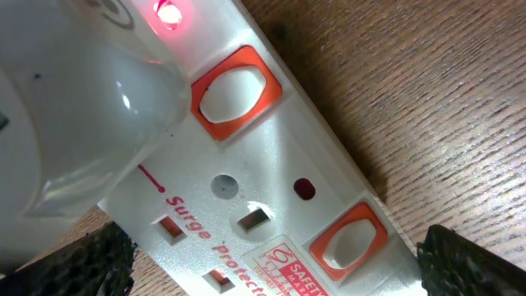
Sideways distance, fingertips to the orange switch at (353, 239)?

Right by 0.022 metres

